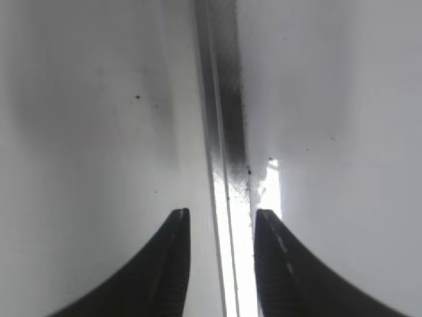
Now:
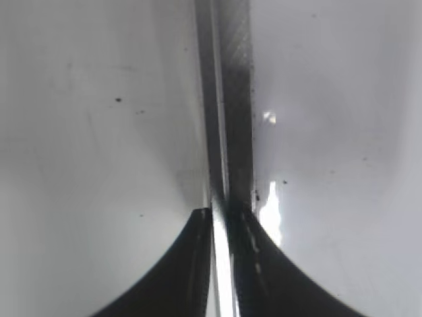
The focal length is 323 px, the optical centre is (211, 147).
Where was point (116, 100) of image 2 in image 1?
[136, 97]
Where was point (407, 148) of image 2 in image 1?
[368, 131]
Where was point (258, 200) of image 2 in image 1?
[249, 174]
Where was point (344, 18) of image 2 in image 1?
[310, 30]
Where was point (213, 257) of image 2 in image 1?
[214, 228]
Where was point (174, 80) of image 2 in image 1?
[181, 80]
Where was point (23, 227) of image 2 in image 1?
[57, 204]
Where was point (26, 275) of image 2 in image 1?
[57, 247]
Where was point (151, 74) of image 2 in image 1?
[163, 76]
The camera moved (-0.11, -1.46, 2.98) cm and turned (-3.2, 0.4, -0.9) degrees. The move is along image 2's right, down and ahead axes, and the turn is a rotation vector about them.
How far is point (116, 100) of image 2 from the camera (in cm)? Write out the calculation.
Same point in image 1: (136, 97)
Lens distortion: small
With the camera's turn undone = (136, 97) rotated by (3.2, -0.4, 0.9) degrees = (134, 77)
Disparity in y = 77 - 100 = -23 px
Pixels from centre = 77 - 147 = -70 px
Depth = (focal length × move down - pixels from centre × move ahead) / disparity = (323 × (-1.46) - (-70) × 2.98) / (-23) = (-471.58 - (-208.6)) / (-23) = -262.98 / (-23) = 11.4 cm
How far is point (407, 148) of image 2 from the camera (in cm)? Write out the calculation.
Same point in image 1: (368, 131)
Lens distortion: small
With the camera's turn undone = (368, 131) rotated by (3.2, -0.4, 0.9) degrees = (366, 115)
Disparity in x = 366 - 407 = -41 px
Pixels from centre = 366 - 211 = 155 px
Depth = (focal length × move right - pixels from centre × move ahead) / disparity = (323 × (-0.11) - 155 × 2.98) / (-41) = (-35.53 - 461.9) / (-41) = -497.43 / (-41) = 12.1 cm
